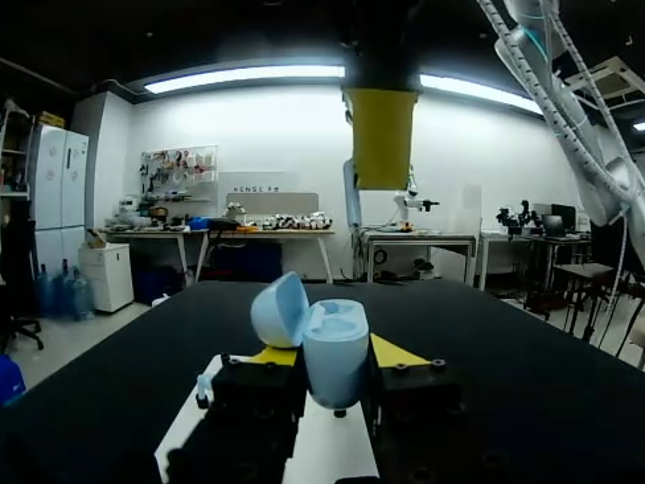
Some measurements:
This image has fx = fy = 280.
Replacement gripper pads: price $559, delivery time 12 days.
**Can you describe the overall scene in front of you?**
You are in a workshop or lab with a large black table surface in front of you and a pale wall behind it. Your gripper is at a small, light-coloured rounded case with its lid open. Along the wall there are desks with equipment, a pegboard of tools and a tall white cabinet, and part of a robot arm is visible at the upper right.

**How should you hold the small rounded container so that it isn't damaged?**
Grip it gently by its sides and avoid putting force on the open lid or its hinge.

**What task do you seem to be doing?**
Handling a small open case

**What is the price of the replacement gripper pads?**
The replacement gripper pads cost $559.

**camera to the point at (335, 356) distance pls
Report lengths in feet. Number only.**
0.3

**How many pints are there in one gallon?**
Eight pints

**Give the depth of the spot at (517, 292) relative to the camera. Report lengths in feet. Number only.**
9.3

